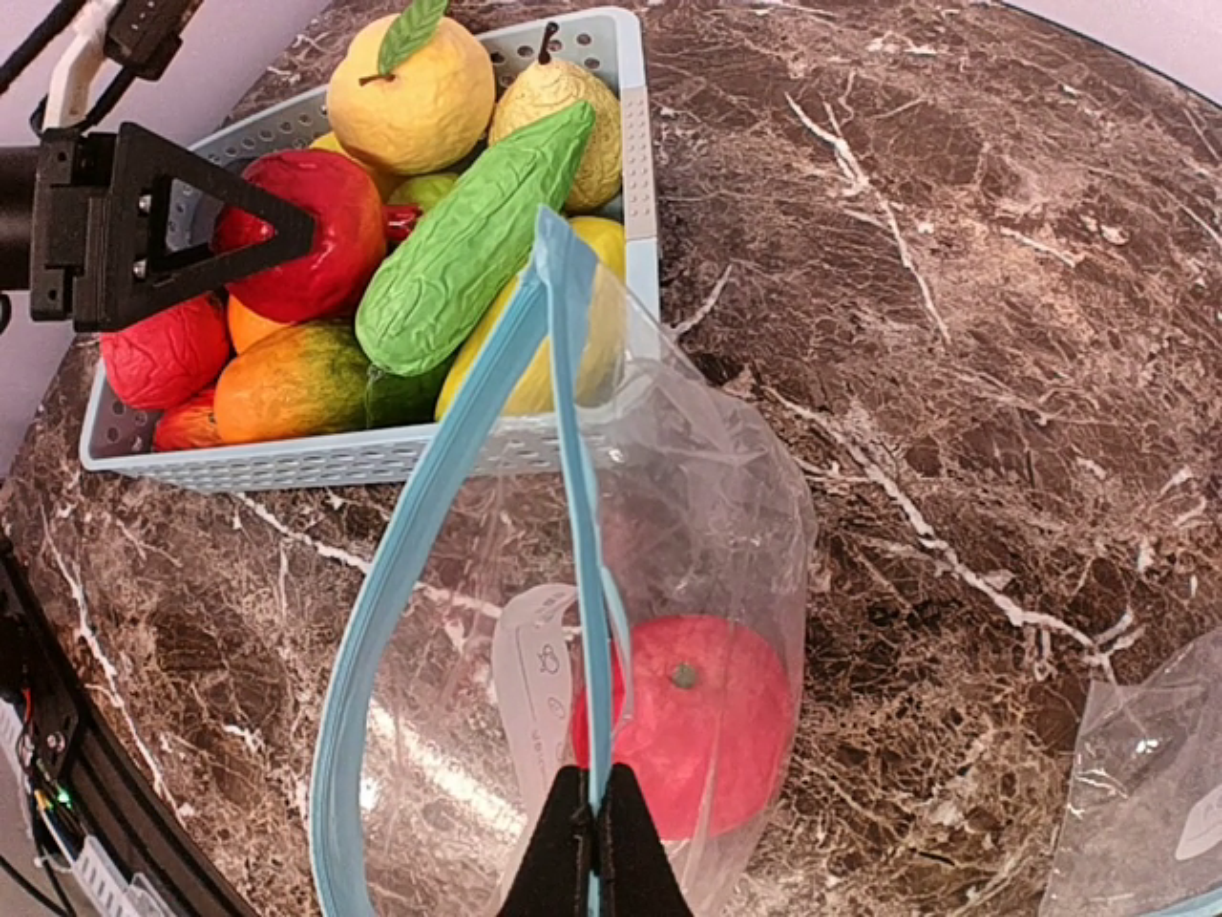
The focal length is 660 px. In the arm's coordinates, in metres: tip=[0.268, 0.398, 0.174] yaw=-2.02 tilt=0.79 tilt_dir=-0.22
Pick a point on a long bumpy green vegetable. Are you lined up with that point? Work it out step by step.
Long bumpy green vegetable: at (430, 291)
Where the gripper would land, going straight down: (692, 716)
Offset right in the image: about -0.076 m
Offset up in the image: about 0.146 m
Image right, in the arm's axes = (cos(yaw), sin(yaw)) = (cos(-2.02), sin(-2.02)) = (-0.434, -0.901)
Image up, in the arm's axes = (-sin(yaw), cos(yaw)) = (0.901, -0.434)
Move = offset right * image right + offset up * image up = -0.076 * (-0.434, -0.901) + 0.146 * (0.901, -0.434) = (0.165, 0.005) m
Goal = tip + move = (0.268, 0.398) + (0.165, 0.005) = (0.433, 0.403) m
Length of the move = sqrt(0.165^2 + 0.005^2) = 0.165 m
Lined up (within 0.02 m)? 0.165 >= 0.02, so no
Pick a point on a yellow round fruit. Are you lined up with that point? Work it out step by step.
Yellow round fruit: at (413, 123)
Where the gripper would land, going straight down: (692, 716)
Offset right in the image: about -0.088 m
Offset up in the image: about 0.225 m
Image right, in the arm's axes = (cos(yaw), sin(yaw)) = (cos(-2.02), sin(-2.02)) = (-0.434, -0.901)
Image up, in the arm's axes = (-sin(yaw), cos(yaw)) = (0.901, -0.434)
Move = offset right * image right + offset up * image up = -0.088 * (-0.434, -0.901) + 0.225 * (0.901, -0.434) = (0.241, -0.018) m
Goal = tip + move = (0.268, 0.398) + (0.241, -0.018) = (0.509, 0.380) m
Length of the move = sqrt(0.241^2 + (-0.018)^2) = 0.242 m
Lined up (within 0.02 m)? 0.242 >= 0.02, so no
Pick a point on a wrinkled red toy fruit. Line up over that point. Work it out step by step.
Wrinkled red toy fruit: at (319, 285)
Where the gripper would land, going straight down: (692, 716)
Offset right in the image: about -0.122 m
Offset up in the image: about 0.154 m
Image right, in the arm's axes = (cos(yaw), sin(yaw)) = (cos(-2.02), sin(-2.02)) = (-0.434, -0.901)
Image up, in the arm's axes = (-sin(yaw), cos(yaw)) = (0.901, -0.434)
Move = offset right * image right + offset up * image up = -0.122 * (-0.434, -0.901) + 0.154 * (0.901, -0.434) = (0.192, 0.043) m
Goal = tip + move = (0.268, 0.398) + (0.192, 0.043) = (0.460, 0.441) m
Length of the move = sqrt(0.192^2 + 0.043^2) = 0.197 m
Already lined up (within 0.02 m)? 0.197 >= 0.02, so no
